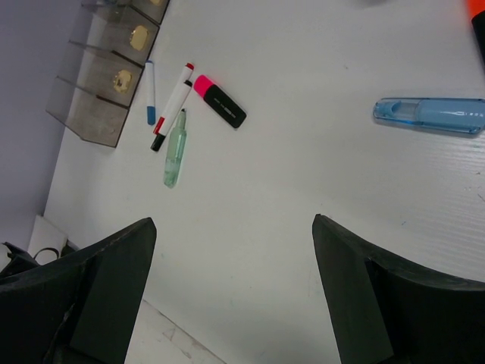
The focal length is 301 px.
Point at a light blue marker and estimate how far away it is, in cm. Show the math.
Pixel: (430, 115)
Edge pixels: (428, 130), (429, 98)
Size in the image = √((429 − 428)² + (130 − 98)²) = 32 px
True size ≈ 2.7 cm
Distance = focal length × true size ÷ size in the image = 301 × 2.7 ÷ 32 = 25.4 cm
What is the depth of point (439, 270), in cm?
23.4
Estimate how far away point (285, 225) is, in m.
0.32
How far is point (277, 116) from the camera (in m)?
0.35
